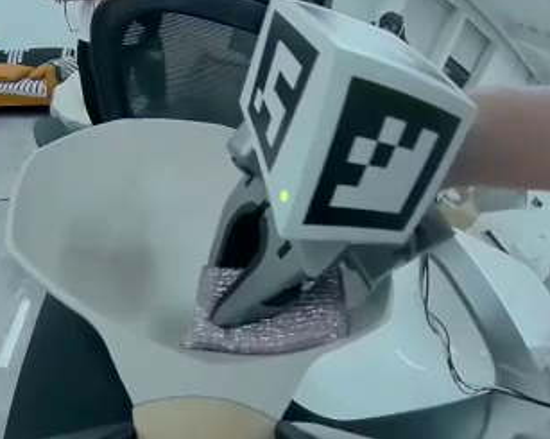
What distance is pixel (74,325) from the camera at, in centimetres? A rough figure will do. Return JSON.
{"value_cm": 17}
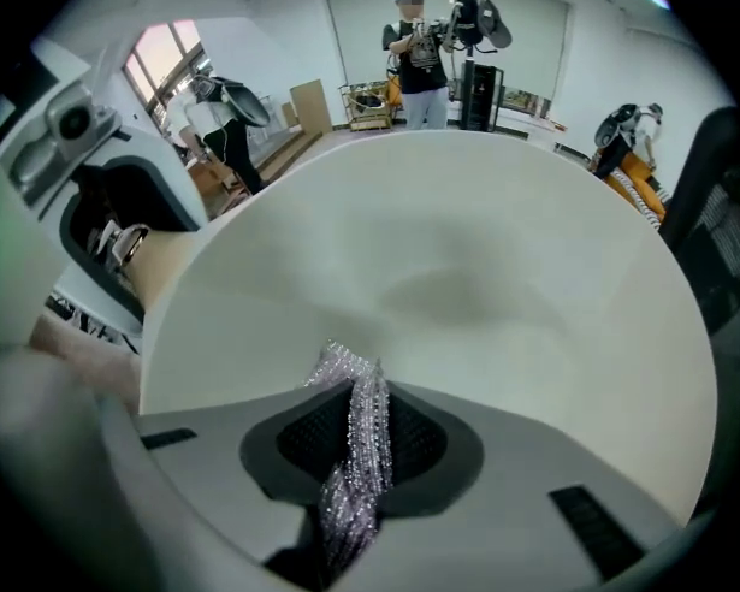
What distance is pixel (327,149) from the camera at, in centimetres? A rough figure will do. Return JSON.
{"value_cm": 222}
